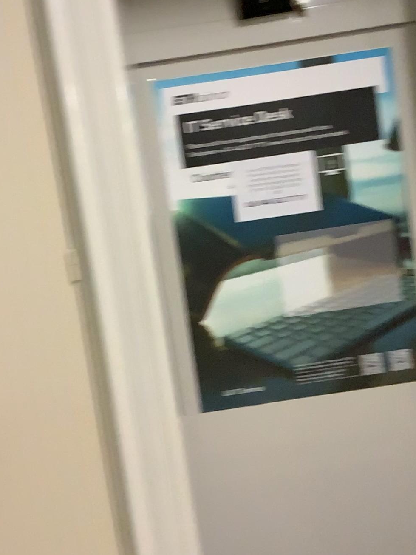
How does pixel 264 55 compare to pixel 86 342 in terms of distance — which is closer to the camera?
pixel 86 342

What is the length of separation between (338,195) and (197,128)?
541mm

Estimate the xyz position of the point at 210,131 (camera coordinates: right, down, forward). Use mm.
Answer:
(8, -503, 2313)

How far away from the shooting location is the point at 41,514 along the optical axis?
1816 millimetres

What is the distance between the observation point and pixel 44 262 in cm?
173

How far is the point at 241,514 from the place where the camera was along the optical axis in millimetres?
2498

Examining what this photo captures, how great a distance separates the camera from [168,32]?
2241 mm

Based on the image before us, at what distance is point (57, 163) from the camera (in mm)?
1700

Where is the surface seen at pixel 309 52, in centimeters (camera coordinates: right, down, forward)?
(35, -77, 227)

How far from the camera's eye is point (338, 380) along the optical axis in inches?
96.0

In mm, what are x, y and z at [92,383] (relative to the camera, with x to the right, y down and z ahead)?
(-300, 275, 1779)

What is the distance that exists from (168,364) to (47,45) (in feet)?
2.81

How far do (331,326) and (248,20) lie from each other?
1097mm

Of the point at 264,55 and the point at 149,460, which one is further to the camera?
the point at 264,55

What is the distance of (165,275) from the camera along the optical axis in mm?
1724

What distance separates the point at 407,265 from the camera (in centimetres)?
239

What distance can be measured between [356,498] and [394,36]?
1640 mm

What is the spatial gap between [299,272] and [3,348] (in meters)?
1.07

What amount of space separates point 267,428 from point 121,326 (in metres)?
0.95

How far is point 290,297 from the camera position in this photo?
7.86ft
